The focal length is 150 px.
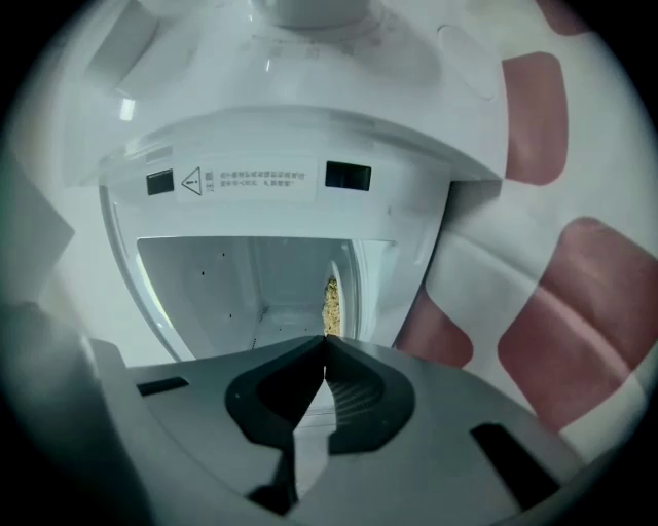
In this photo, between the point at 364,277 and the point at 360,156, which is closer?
the point at 360,156

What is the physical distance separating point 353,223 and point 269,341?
372 mm

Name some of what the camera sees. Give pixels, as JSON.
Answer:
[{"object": "food", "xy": [332, 303]}]

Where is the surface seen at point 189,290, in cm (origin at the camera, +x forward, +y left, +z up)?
(15.4, 17.4, -3.6)

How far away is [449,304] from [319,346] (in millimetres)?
90

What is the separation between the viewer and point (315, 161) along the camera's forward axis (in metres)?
0.065

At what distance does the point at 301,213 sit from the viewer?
3.00 inches

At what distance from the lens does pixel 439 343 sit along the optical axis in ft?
0.294

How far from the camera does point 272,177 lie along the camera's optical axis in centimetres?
6.6

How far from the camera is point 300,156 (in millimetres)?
62

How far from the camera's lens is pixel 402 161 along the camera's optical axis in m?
0.065

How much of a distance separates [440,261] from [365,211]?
0.063 m

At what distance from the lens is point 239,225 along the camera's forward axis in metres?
0.074

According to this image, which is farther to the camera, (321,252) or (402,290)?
(321,252)

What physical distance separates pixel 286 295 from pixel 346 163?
38.7cm

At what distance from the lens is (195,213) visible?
0.067 m

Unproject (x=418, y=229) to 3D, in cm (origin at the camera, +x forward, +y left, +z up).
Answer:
(8.8, -5.6, 2.0)

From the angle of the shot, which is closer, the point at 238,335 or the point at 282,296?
the point at 238,335
